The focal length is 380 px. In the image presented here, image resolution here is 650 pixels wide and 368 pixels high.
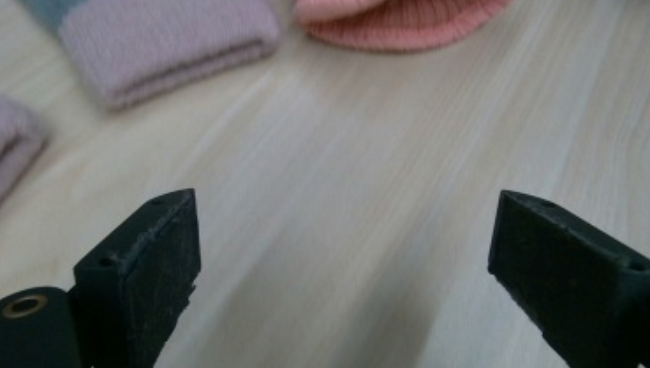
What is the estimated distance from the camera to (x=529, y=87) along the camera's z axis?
0.171 metres

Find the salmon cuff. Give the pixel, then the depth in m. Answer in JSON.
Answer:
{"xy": [406, 4], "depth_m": 0.168}

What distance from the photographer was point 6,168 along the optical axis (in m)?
0.130

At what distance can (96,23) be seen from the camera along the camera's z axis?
15.4 centimetres

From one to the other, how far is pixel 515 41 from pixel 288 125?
119mm

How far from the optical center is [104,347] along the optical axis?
0.063 metres

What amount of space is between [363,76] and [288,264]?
3.51 inches

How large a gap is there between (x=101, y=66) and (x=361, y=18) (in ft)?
0.355

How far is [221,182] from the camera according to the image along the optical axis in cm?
13.8

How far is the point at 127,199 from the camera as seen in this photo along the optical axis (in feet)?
0.433

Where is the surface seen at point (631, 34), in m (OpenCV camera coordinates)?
(0.150, -0.073, 0.192)

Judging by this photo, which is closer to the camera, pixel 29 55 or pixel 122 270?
pixel 122 270

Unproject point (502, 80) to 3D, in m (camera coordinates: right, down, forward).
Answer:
(0.079, -0.046, 0.172)

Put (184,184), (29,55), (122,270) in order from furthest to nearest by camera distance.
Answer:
(29,55) → (184,184) → (122,270)

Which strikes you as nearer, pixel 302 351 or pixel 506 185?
pixel 302 351

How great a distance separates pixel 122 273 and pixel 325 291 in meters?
0.073

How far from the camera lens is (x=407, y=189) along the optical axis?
142mm

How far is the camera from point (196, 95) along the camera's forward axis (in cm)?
15.6
